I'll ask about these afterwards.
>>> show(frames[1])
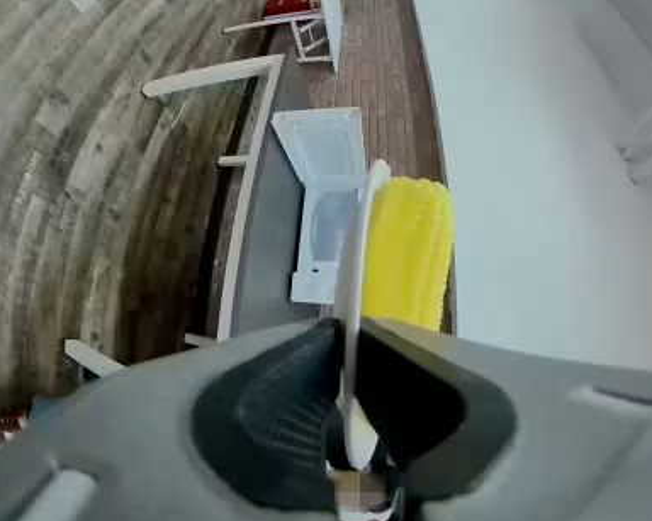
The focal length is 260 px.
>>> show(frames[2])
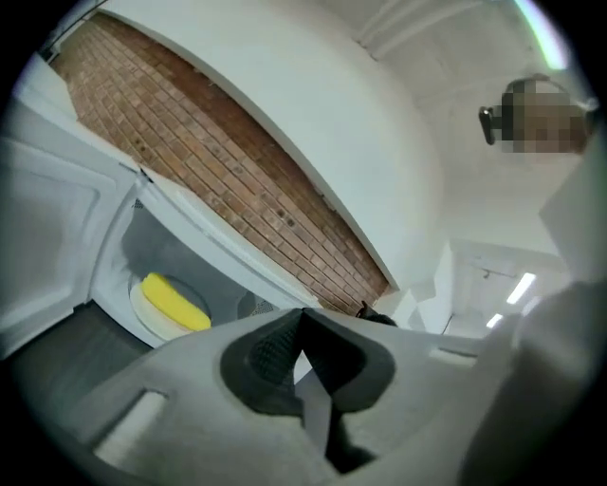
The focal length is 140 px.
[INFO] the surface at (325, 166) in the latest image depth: 61.2 centimetres.
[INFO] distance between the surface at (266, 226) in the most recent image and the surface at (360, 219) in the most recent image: 49.7 centimetres.
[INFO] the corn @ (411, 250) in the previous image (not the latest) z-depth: 13.1 centimetres.
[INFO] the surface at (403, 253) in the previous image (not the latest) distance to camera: 13.1 centimetres.
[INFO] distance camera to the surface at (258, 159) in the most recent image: 60.7 centimetres.
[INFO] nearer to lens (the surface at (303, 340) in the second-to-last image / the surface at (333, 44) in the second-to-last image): The surface at (303, 340) in the second-to-last image.
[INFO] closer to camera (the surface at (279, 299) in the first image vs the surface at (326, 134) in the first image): The surface at (326, 134) in the first image.
